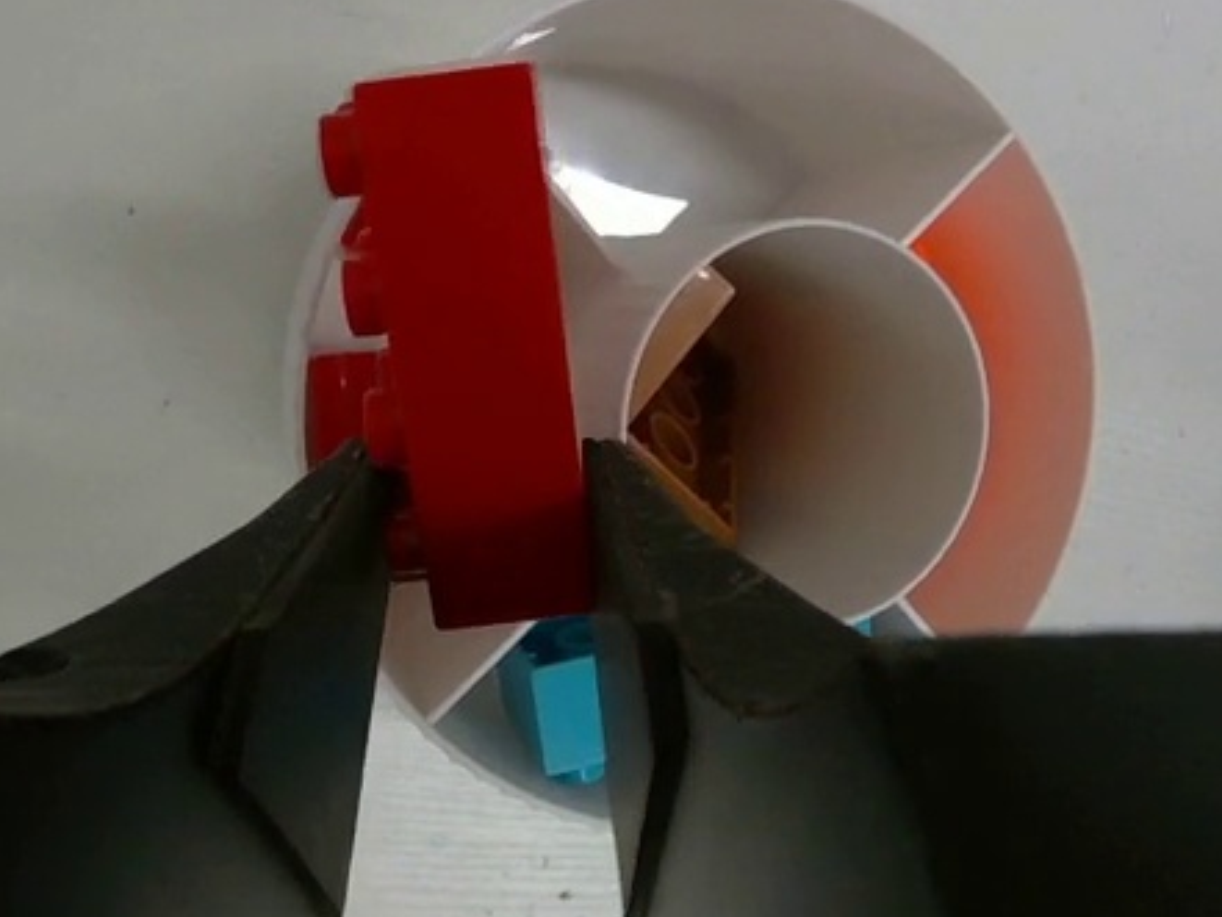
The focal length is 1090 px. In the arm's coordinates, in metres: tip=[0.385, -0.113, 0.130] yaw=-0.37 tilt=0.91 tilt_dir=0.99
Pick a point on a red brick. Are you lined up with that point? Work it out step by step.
Red brick: pixel (475, 328)
Where the gripper would land if lowered straight down: (480, 460)
Gap right in the picture ≈ -0.006 m
Gap up in the picture ≈ 0.018 m
Picture right, in the arm's axes = (cos(yaw), sin(yaw)) = (cos(-0.37), sin(-0.37)) = (0.932, -0.362)
Picture up, in the arm's axes = (-sin(yaw), cos(yaw)) = (0.362, 0.932)
Move = gap right * picture right + gap up * picture up = -0.006 * (0.932, -0.362) + 0.018 * (0.362, 0.932) = (0.001, 0.019) m
Goal = tip + move = (0.385, -0.113) + (0.001, 0.019) = (0.386, -0.094) m
Distance to move = sqrt(0.001^2 + 0.019^2) = 0.019 m
Lined up (within 0.02 m)? 0.019 < 0.02, so yes
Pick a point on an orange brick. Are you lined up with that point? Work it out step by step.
Orange brick: pixel (688, 433)
Where the gripper would land if lowered straight down: (480, 460)
Gap right in the picture ≈ 0.053 m
Gap up in the picture ≈ -0.002 m
Picture right, in the arm's axes = (cos(yaw), sin(yaw)) = (cos(-0.37), sin(-0.37)) = (0.932, -0.362)
Picture up, in the arm's axes = (-sin(yaw), cos(yaw)) = (0.362, 0.932)
Move = gap right * picture right + gap up * picture up = 0.053 * (0.932, -0.362) + (-0.002) * (0.362, 0.932) = (0.049, -0.021) m
Goal = tip + move = (0.385, -0.113) + (0.049, -0.021) = (0.434, -0.134) m
Distance to move = sqrt(0.049^2 + (-0.021)^2) = 0.053 m
Lined up (within 0.02 m)? 0.053 >= 0.02, so no
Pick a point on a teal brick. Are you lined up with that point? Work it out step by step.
Teal brick: pixel (558, 710)
Where the gripper would land if lowered straight down: (480, 460)
Gap right in the picture ≈ 0.019 m
Gap up in the picture ≈ -0.046 m
Picture right, in the arm's axes = (cos(yaw), sin(yaw)) = (cos(-0.37), sin(-0.37)) = (0.932, -0.362)
Picture up, in the arm's axes = (-sin(yaw), cos(yaw)) = (0.362, 0.932)
Move = gap right * picture right + gap up * picture up = 0.019 * (0.932, -0.362) + (-0.046) * (0.362, 0.932) = (0.001, -0.050) m
Goal = tip + move = (0.385, -0.113) + (0.001, -0.050) = (0.386, -0.163) m
Distance to move = sqrt(0.001^2 + (-0.050)^2) = 0.050 m
Lined up (within 0.02 m)? 0.050 >= 0.02, so no
